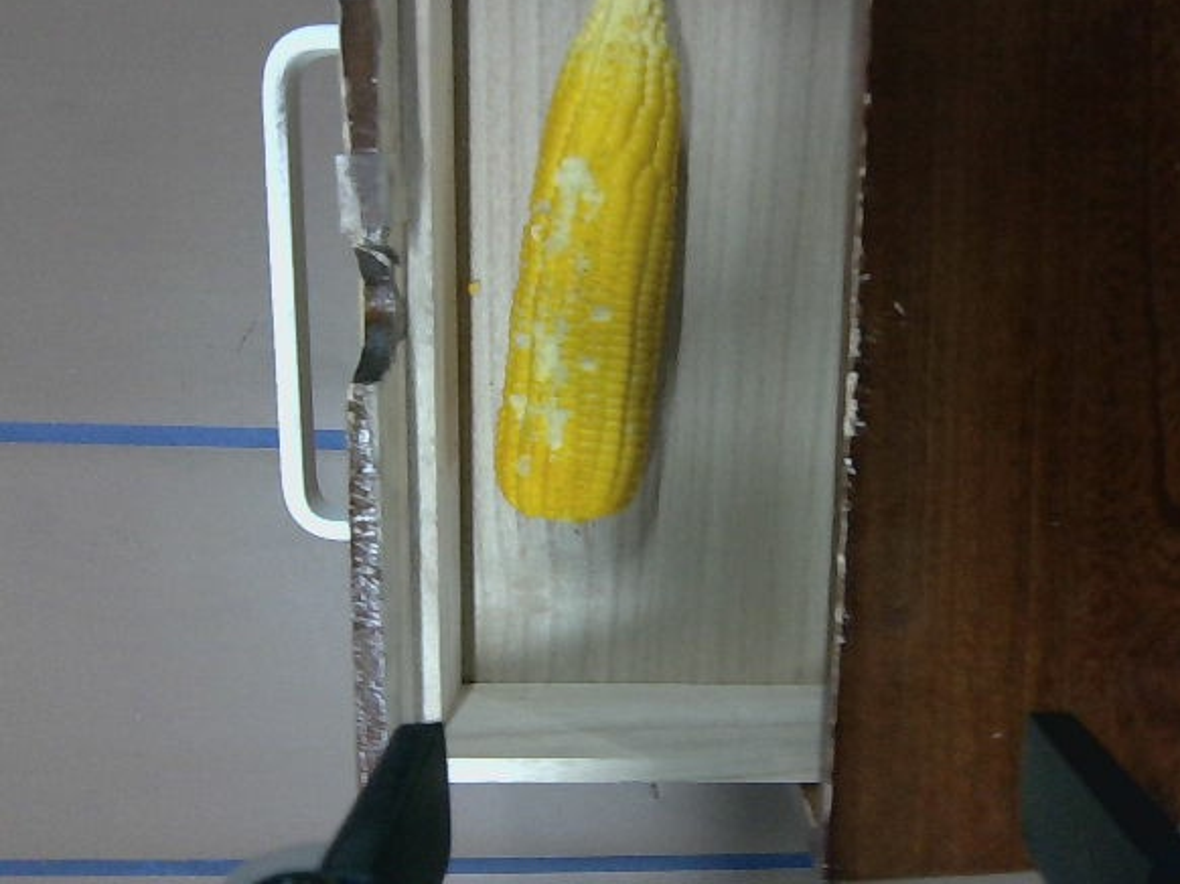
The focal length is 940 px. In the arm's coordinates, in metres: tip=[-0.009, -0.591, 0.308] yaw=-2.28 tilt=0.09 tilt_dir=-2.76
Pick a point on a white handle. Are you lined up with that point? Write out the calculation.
White handle: pixel (309, 43)
Going straight down, the gripper lands at: (649, 476)
Error right in the picture ≈ -0.103 m
Error up in the picture ≈ 0.149 m
Picture right, in the arm's axes = (cos(yaw), sin(yaw)) = (cos(-2.28), sin(-2.28)) = (-0.651, -0.759)
Picture up, in the arm's axes = (-sin(yaw), cos(yaw)) = (0.759, -0.651)
Move = error right × picture right + error up × picture up = -0.103 × (-0.651, -0.759) + 0.149 × (0.759, -0.651) = (0.180, -0.019) m
Goal = tip + move = (-0.009, -0.591) + (0.180, -0.019) = (0.171, -0.610) m
Length of the move = √(0.180² + (-0.019)²) = 0.181 m
Lined up (within 0.02 m)? 0.181 ≥ 0.02, so no
